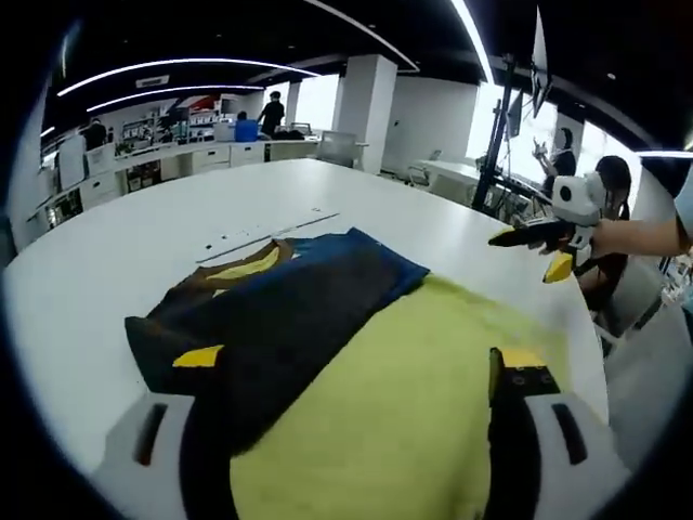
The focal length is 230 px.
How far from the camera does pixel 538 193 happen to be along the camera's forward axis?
0.608 m

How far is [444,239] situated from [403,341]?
0.905 ft

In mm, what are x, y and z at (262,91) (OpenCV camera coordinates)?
(-2798, -4848, 5045)

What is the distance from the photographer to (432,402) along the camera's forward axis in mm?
149

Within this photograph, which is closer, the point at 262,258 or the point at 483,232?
the point at 262,258

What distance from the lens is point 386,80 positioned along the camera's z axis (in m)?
3.351

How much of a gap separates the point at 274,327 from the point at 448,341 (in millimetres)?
171

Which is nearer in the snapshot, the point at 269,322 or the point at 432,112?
the point at 269,322

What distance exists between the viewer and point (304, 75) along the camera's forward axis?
4500 millimetres

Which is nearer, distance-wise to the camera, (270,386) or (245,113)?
(270,386)

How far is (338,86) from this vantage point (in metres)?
4.244

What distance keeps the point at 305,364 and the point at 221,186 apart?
1.871ft

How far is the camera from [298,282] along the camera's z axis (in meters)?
0.245

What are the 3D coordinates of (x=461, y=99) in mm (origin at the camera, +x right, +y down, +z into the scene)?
(2090, -3108, 3403)

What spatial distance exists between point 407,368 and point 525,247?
51.1 cm

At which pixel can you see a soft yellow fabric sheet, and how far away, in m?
[400,401], 0.149 m

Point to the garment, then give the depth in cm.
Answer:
(292, 308), 21.3 cm

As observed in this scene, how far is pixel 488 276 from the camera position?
1.078 ft

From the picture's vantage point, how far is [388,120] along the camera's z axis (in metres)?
3.956
